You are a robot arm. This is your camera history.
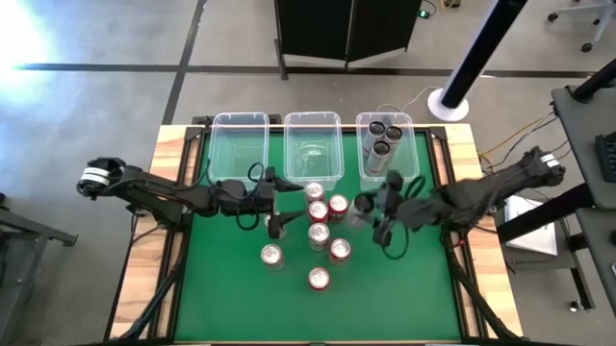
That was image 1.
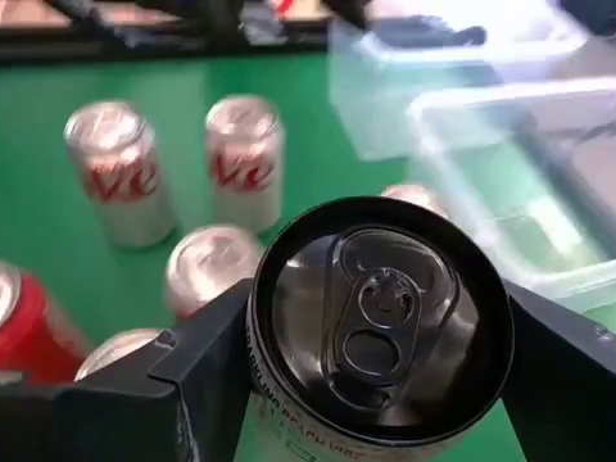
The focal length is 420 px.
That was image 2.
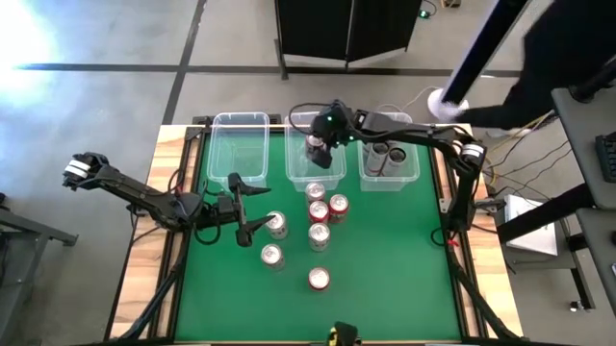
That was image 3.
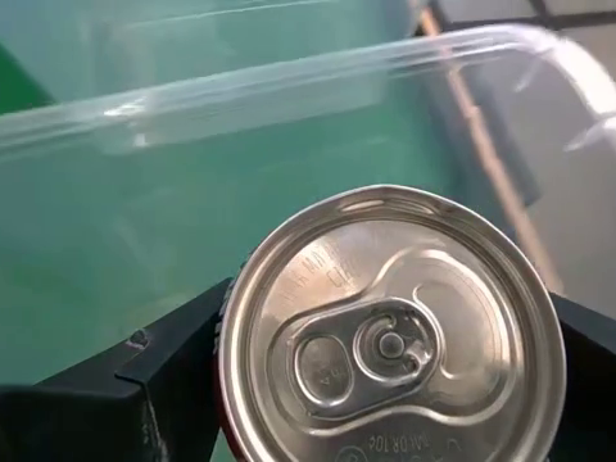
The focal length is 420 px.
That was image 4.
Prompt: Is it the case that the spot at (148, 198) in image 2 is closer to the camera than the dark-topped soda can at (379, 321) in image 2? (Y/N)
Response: N

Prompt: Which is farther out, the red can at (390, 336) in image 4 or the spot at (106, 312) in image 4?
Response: spot at (106, 312) in image 4

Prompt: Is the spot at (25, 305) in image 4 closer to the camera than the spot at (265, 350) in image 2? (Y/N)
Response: N

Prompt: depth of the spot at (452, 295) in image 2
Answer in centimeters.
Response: 8.9

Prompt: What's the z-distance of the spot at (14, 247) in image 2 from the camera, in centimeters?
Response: 39.3

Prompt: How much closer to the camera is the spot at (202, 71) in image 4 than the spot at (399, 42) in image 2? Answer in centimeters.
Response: 32.1

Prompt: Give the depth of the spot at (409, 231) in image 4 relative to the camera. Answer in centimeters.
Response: 8.0

